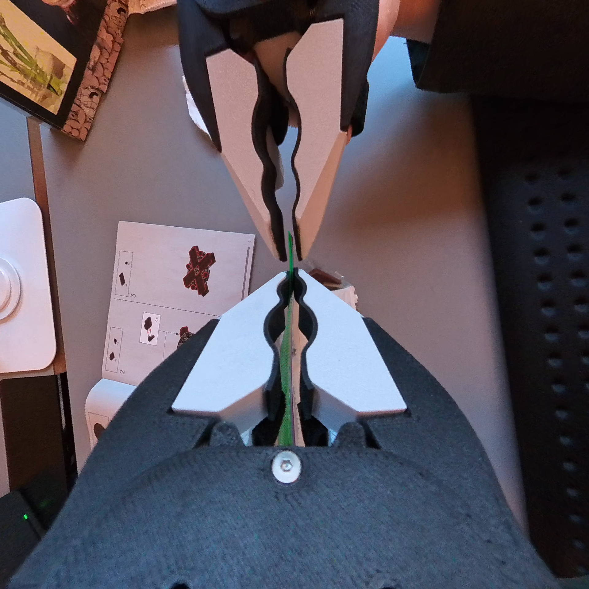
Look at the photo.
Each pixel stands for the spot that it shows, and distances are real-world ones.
Going straight from pixel (574,563) to pixel (452,50) covers 41.2 cm.
Pixel (172,436) lies at roughly 5.9 cm from the camera.
The picture puts pixel (452,50) at a depth of 17.3 cm.
Comparing pixel (36,70) with pixel (452,60), the object at greater depth is pixel (36,70).
The camera is separated from pixel (37,311) by 32.2 cm.
Straight-line distance, pixel (452,60) to pixel (37,311): 50.9 cm.
Seen from the camera, pixel (574,563) lies at a depth of 20.4 cm.
The z-distance from the camera to pixel (118,314) is 30.5 cm.
